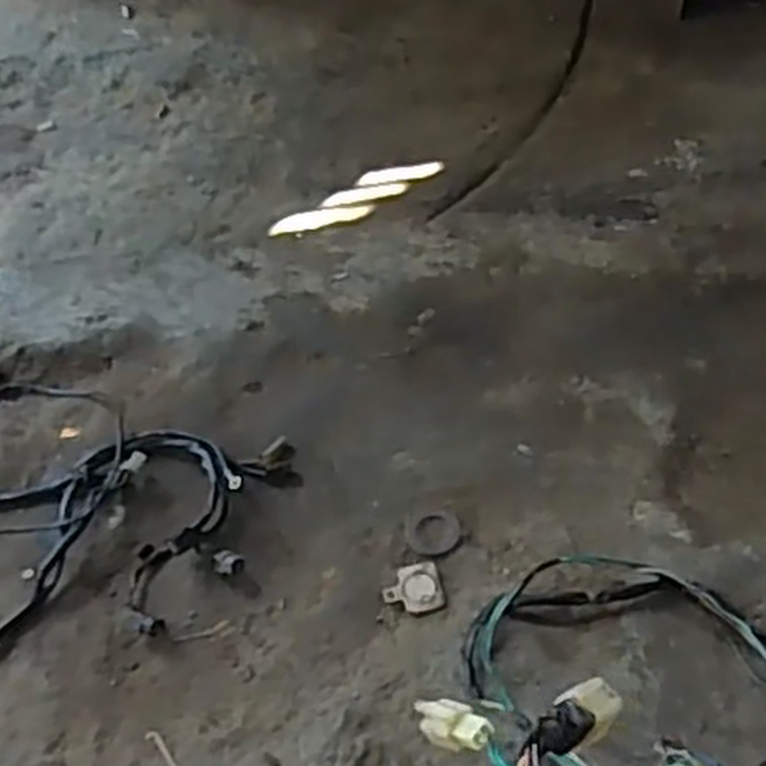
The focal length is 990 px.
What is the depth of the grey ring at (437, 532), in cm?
98.6
